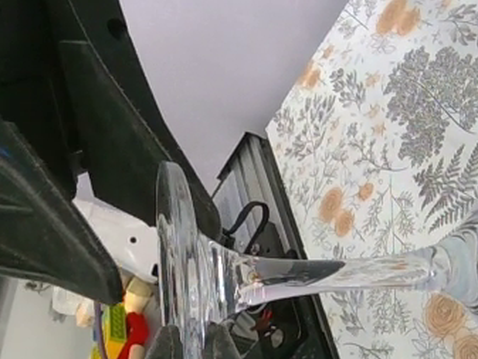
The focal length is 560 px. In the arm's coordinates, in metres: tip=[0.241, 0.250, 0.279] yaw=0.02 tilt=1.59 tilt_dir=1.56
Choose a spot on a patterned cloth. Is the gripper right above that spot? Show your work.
Patterned cloth: pixel (467, 63)
Going straight down, the gripper lands: right of the image
Offset right in the image ~ 0.014 m, after correcting for the viewing angle (in raw pixels, the point is left of the landing spot)
Offset up in the image ~ 0.362 m
Image right, in the arm's axes = (cos(yaw), sin(yaw)) = (cos(0.02), sin(0.02)) = (1.000, 0.020)
Image up, in the arm's axes = (-sin(yaw), cos(yaw)) = (-0.020, 1.000)
Move = offset right * image right + offset up * image up = 0.014 * (1.000, 0.020) + 0.362 * (-0.020, 1.000) = (0.007, 0.362) m
Goal = tip + move = (0.241, 0.250) + (0.007, 0.362) = (0.248, 0.612) m
Distance to move = sqrt(0.007**2 + 0.362**2) = 0.362 m
Lined up (within 0.02 m)? 0.362 >= 0.02, so no
